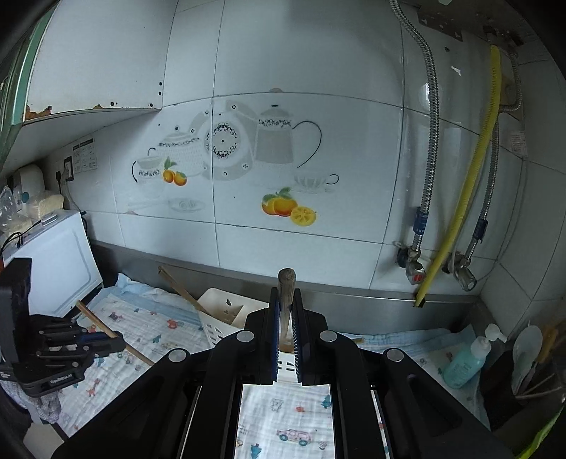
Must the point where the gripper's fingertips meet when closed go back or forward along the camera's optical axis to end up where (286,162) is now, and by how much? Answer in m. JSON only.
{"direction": "forward", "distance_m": 0.224}

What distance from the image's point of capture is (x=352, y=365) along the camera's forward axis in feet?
0.199

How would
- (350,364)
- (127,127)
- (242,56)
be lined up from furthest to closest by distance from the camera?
(127,127)
(242,56)
(350,364)

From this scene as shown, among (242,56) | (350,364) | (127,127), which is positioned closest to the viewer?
(350,364)

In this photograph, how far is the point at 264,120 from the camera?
0.327 meters

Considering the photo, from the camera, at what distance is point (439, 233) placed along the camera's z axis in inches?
13.55

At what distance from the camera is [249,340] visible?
75 millimetres

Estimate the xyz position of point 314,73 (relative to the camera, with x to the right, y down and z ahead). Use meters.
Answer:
(0.053, -0.272, 0.275)

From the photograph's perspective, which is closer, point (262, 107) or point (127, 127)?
point (262, 107)

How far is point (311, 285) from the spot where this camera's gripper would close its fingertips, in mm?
323

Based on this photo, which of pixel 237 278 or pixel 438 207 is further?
pixel 237 278

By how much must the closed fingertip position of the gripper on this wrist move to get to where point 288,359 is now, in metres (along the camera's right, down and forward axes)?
(0.009, 0.152, 0.177)

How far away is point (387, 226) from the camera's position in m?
0.365

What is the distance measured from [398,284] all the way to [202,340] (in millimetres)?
438

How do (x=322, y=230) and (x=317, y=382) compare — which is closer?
(x=317, y=382)

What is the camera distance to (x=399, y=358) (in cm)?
6.1

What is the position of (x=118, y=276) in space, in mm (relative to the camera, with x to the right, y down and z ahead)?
(-506, 112, 527)

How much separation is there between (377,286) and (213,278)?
35.5 cm

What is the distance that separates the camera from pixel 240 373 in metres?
0.066

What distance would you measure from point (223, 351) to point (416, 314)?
0.483 meters

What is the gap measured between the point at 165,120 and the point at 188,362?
456mm

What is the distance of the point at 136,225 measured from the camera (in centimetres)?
48.4

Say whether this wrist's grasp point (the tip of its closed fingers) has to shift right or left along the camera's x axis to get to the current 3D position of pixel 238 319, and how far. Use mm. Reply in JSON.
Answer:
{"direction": "left", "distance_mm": 72}

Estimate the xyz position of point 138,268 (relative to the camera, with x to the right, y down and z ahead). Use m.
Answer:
(-0.406, 0.079, 0.518)

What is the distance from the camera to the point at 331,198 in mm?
365

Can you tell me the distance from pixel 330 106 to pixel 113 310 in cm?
68.8

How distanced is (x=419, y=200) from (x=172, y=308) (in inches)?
23.59
